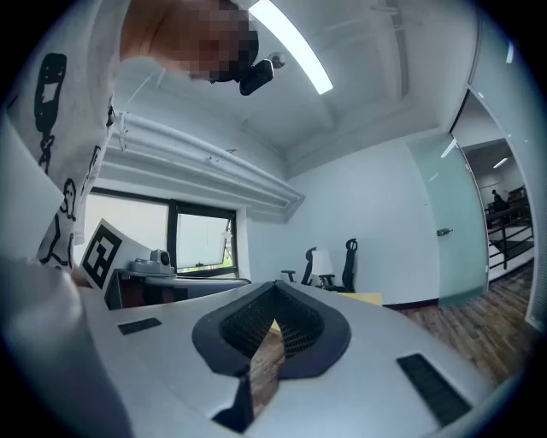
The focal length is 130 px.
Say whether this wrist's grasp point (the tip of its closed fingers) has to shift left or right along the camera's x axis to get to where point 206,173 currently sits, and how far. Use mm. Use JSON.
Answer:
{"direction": "left", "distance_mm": 811}

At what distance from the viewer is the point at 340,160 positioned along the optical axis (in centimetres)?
202.4

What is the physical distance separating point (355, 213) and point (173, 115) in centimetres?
302.0

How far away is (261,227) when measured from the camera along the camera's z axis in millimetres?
2159

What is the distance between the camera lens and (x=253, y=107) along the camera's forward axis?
1832 millimetres

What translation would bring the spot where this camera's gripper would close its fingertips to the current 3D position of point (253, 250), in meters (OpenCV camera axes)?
(-0.301, 0.427, 1.805)

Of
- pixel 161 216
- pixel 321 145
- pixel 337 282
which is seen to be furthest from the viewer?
pixel 321 145

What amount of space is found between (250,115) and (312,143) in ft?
4.486

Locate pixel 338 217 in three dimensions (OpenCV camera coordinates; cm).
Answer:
(105.3, -1.2, 197.0)

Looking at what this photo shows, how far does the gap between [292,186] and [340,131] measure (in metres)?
1.475

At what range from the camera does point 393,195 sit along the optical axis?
1.441 meters

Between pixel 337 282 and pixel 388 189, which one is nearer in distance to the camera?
pixel 388 189

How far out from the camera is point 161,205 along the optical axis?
1317 mm

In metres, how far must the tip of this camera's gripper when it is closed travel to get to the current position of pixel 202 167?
1.552

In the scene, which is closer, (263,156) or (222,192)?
(222,192)

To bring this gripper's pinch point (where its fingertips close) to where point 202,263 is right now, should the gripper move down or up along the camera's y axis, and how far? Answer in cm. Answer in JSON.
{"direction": "down", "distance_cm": 62.4}

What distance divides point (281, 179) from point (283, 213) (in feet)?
2.427

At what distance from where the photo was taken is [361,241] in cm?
170.4

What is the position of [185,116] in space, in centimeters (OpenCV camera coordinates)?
(-127.9, -146.6, 136.1)

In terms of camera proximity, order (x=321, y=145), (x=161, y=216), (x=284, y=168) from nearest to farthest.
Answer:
(x=161, y=216), (x=321, y=145), (x=284, y=168)

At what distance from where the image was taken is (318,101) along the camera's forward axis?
1640 mm

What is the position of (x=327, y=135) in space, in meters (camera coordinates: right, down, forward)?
(1.092, -1.679, 2.255)

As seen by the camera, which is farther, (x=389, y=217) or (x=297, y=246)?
(x=297, y=246)

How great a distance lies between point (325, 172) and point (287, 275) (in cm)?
202.2

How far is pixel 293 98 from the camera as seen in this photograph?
172.5 cm

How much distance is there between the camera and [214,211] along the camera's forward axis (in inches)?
72.19

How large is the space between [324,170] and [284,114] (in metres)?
1.301
